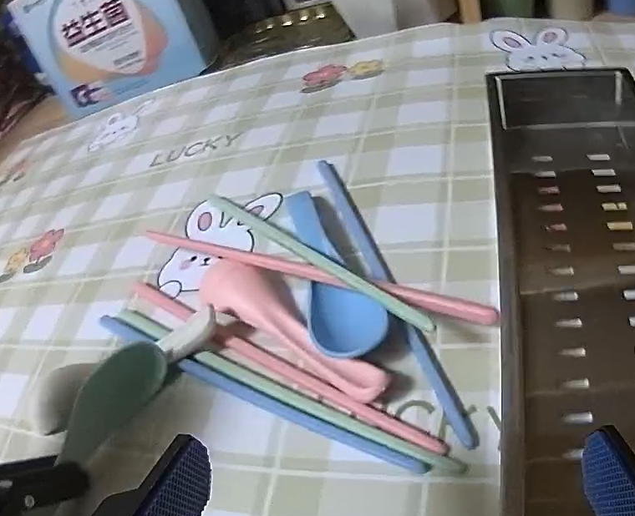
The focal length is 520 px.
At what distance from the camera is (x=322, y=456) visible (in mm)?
208

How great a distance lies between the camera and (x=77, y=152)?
568 millimetres

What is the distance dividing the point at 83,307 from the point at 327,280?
192mm

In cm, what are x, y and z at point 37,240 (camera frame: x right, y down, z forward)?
(-27.2, -2.3, 44.7)

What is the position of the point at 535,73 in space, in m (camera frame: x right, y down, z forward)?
(0.137, -0.123, 0.298)

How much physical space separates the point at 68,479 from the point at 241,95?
0.395 meters

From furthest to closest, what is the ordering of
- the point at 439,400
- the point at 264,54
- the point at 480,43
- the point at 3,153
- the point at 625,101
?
1. the point at 3,153
2. the point at 264,54
3. the point at 480,43
4. the point at 625,101
5. the point at 439,400

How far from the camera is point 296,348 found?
9.76 inches

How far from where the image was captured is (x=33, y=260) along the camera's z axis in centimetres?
42.0

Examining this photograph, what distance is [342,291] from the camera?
10.04 inches

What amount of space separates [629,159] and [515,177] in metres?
0.075

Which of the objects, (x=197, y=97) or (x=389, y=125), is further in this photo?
(x=197, y=97)

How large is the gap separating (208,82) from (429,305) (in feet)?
1.449

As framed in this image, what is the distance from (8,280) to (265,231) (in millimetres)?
273

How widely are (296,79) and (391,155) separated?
193mm

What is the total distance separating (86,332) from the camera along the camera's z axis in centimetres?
32.1

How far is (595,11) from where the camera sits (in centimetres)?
49.5

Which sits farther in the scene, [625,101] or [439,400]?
[625,101]

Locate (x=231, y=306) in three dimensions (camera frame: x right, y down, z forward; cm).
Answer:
(-4.6, 2.5, 27.2)

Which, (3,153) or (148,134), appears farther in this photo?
(3,153)

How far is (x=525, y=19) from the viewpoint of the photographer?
449mm

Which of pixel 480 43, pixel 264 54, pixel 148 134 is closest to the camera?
pixel 480 43

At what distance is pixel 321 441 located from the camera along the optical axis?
213mm
